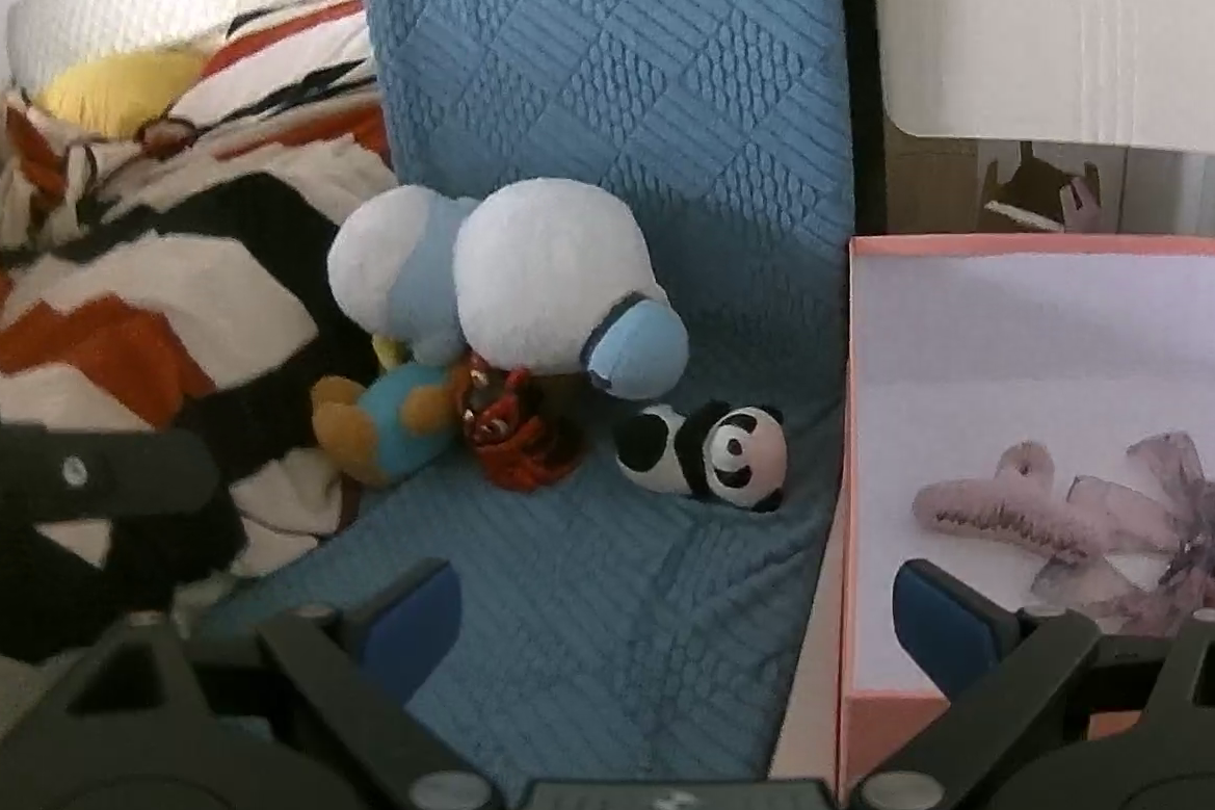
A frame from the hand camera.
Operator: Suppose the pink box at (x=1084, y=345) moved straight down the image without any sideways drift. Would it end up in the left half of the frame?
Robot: no
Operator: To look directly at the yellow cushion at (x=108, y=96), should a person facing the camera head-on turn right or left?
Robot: right
